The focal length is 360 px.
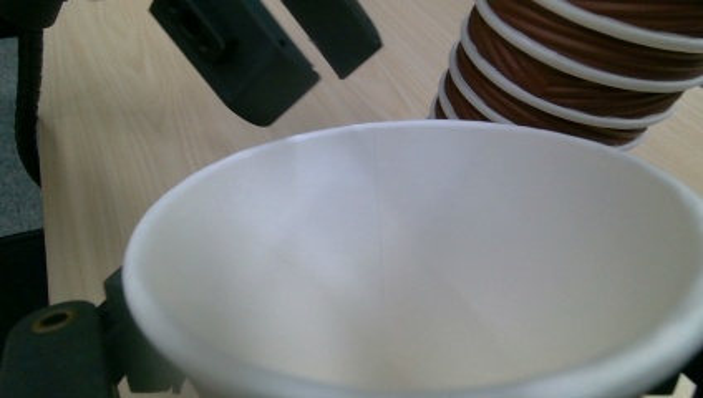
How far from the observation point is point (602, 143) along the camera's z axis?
0.432ft

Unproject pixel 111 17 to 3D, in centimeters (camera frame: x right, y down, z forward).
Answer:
(-22.4, -17.2, 33.5)

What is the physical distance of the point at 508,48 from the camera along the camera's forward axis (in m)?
0.125

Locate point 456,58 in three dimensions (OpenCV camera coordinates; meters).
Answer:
(0.047, -0.063, 0.159)

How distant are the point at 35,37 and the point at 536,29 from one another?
9.74 inches

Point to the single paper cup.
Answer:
(415, 266)

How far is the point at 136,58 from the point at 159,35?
3.9 centimetres

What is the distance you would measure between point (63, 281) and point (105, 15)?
0.275m

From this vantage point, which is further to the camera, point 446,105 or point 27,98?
point 27,98

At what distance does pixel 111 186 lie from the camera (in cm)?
22.3

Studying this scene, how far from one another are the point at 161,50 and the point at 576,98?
32.5cm

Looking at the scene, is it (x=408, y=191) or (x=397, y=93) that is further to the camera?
(x=397, y=93)

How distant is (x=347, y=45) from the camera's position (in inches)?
5.62

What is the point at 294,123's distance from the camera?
0.902 feet

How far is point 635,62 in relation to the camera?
0.356ft

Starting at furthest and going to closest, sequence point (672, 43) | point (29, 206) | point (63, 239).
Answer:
1. point (29, 206)
2. point (63, 239)
3. point (672, 43)

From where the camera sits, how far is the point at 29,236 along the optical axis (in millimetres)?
337

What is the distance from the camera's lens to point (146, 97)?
27.6 centimetres
